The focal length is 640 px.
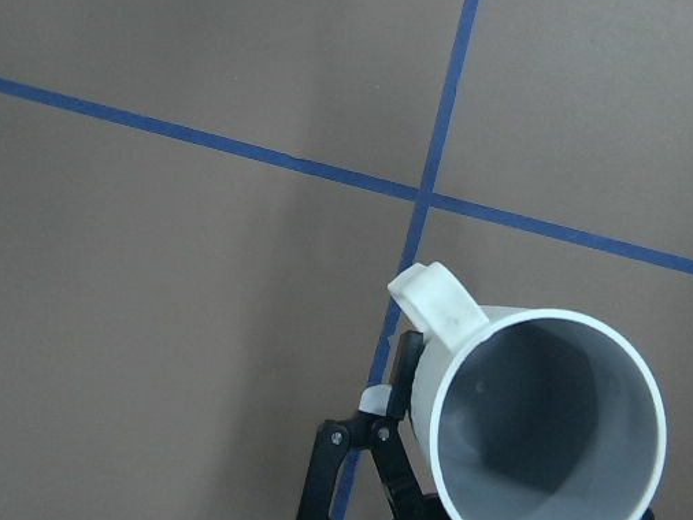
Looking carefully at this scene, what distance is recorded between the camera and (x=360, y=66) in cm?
45.4

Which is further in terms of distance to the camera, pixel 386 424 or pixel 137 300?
pixel 137 300

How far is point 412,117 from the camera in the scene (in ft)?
1.482

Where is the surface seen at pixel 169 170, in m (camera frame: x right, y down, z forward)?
(-0.127, -0.064, 0.461)

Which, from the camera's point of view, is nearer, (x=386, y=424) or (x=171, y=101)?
(x=386, y=424)

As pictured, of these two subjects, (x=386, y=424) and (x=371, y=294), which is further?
(x=371, y=294)

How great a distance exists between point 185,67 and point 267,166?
0.093m

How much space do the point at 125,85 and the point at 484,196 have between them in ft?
0.884

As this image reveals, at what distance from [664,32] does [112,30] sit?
0.395 meters

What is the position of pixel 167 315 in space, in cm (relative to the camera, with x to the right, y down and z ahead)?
(-12.7, 4.0, 46.0)

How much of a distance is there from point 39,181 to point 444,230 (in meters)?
0.293

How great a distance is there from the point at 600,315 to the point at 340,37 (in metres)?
0.271

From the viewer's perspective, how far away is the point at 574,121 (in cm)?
44.6

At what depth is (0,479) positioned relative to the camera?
1.528ft

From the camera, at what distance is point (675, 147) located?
0.442 metres

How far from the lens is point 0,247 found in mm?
467

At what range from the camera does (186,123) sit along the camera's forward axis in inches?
18.12

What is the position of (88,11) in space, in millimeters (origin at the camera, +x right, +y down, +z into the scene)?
(-187, -180, 465)

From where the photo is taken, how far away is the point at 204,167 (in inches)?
18.09

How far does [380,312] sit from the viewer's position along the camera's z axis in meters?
0.452

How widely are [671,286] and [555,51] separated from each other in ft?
0.610
